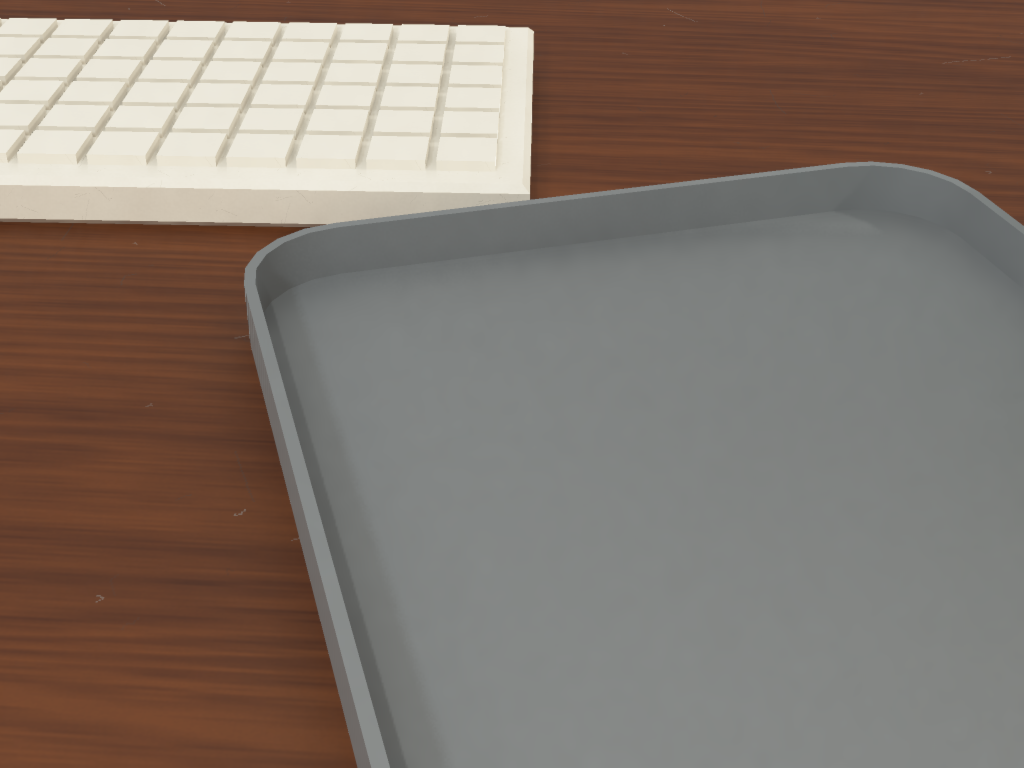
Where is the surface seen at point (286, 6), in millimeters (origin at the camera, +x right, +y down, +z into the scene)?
(-87, -146, 538)

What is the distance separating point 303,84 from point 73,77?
7.3 centimetres

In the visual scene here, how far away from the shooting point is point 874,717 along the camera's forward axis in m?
0.228

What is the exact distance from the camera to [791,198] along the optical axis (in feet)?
1.243

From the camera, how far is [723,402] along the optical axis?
0.305 m

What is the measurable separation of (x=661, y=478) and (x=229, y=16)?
323 mm

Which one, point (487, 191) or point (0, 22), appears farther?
point (0, 22)

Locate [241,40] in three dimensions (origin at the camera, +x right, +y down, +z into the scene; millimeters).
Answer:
(-89, -113, 458)

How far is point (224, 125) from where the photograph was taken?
0.396m

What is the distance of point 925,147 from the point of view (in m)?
0.430

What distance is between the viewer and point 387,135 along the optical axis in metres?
0.394

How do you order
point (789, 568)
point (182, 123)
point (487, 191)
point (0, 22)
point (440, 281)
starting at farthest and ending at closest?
point (0, 22) > point (182, 123) > point (487, 191) > point (440, 281) > point (789, 568)

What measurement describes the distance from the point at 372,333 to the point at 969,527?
140 mm

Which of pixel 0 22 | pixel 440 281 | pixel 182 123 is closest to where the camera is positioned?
pixel 440 281

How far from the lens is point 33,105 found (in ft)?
1.336

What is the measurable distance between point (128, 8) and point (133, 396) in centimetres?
27.5

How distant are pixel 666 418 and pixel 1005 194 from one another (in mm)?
162

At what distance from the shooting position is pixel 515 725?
0.225 metres

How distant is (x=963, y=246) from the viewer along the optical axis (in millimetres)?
368

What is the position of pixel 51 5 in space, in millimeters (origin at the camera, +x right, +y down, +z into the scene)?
(-177, -146, 536)

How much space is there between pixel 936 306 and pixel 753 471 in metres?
0.087

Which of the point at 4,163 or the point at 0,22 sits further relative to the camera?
the point at 0,22

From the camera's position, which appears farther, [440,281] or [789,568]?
[440,281]
